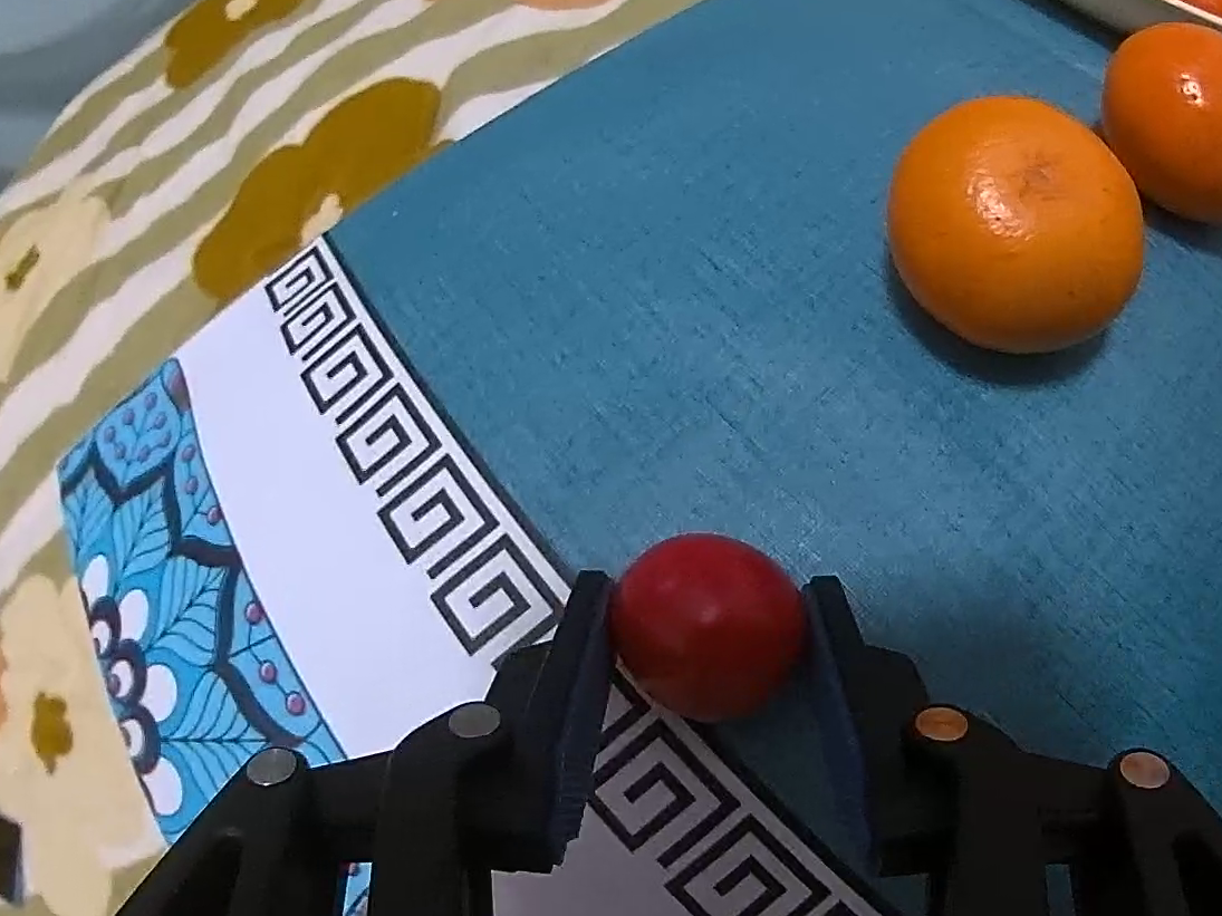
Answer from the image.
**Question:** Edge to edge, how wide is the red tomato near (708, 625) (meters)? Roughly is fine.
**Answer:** ~0.03 metres

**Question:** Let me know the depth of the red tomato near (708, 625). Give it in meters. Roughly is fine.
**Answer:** ~0.10 metres

